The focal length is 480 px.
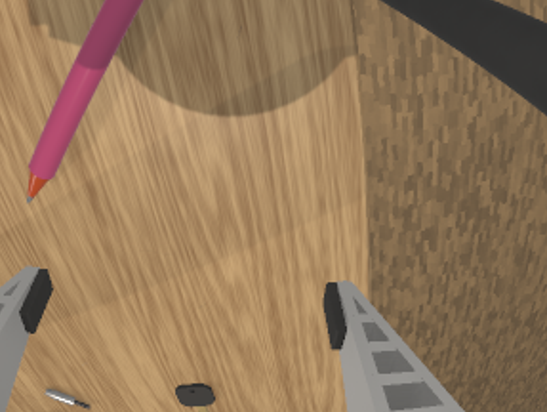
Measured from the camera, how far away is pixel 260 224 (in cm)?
24.5

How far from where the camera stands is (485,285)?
1.50 meters

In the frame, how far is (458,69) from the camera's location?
1.07 m

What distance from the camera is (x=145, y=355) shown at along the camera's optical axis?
30.1 centimetres

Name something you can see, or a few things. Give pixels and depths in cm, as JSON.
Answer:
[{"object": "key", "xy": [197, 397], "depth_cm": 32.7}, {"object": "marker", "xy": [100, 50], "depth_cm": 17.3}, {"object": "plug", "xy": [65, 399], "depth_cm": 32.3}]

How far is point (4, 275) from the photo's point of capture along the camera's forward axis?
25.6 centimetres

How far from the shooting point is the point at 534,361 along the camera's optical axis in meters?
1.84

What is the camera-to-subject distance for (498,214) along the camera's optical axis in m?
1.34

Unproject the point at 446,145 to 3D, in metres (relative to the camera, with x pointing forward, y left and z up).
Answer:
(1.188, -0.456, 0.148)

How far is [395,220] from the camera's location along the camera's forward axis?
1.31 metres
